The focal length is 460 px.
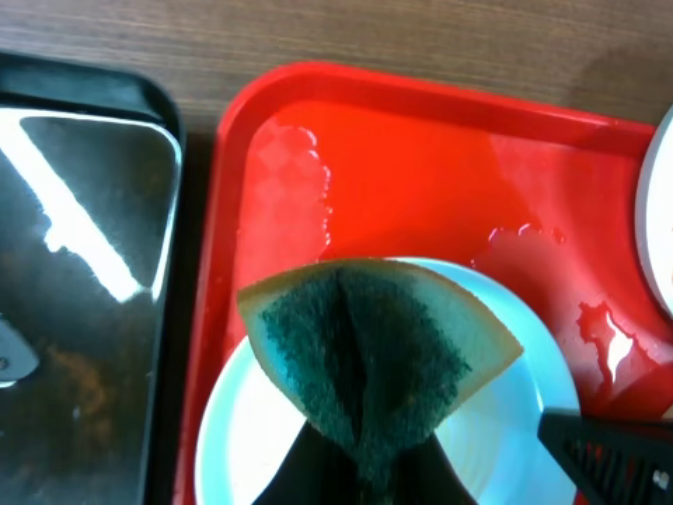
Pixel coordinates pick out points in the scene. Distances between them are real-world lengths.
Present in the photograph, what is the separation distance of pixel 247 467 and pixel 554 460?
0.508 feet

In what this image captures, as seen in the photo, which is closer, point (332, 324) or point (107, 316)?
point (332, 324)

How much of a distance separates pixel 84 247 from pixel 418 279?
0.194 meters

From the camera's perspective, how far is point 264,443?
22.2cm

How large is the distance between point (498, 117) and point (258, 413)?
0.194m

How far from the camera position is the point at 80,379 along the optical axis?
0.216 m

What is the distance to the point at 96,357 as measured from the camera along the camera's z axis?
217mm

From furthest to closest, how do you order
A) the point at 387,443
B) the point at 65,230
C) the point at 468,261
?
the point at 468,261 > the point at 65,230 > the point at 387,443

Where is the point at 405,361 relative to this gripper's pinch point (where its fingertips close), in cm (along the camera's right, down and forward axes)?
(0.4, -1.8, -3.0)

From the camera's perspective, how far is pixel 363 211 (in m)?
0.234

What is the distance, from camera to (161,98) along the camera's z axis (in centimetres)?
19.1

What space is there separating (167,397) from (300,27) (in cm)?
19.5

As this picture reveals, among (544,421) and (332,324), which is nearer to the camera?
(332,324)

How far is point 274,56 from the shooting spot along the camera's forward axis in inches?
9.20

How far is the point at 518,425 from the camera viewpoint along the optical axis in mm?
234

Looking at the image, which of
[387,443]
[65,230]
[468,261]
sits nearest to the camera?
[387,443]

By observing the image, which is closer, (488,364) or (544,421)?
(488,364)

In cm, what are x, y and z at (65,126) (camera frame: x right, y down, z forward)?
(-12.5, -5.8, 21.8)

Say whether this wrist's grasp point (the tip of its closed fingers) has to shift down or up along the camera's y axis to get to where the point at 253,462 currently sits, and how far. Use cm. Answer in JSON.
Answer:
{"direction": "down", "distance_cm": 6.7}

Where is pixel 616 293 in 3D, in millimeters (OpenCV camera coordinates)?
(161, 24, 249)

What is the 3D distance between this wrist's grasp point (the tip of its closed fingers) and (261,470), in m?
0.151

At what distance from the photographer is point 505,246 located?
0.242m

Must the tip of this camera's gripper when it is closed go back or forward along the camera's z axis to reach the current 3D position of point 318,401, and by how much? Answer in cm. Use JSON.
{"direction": "back", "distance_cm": 3.0}

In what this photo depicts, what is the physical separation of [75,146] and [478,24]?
21.6 cm

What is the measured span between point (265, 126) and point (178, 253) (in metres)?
0.075

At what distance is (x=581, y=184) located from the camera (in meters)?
0.248

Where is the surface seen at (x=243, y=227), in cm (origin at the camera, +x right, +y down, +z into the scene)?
(-4.5, -1.2, 22.7)
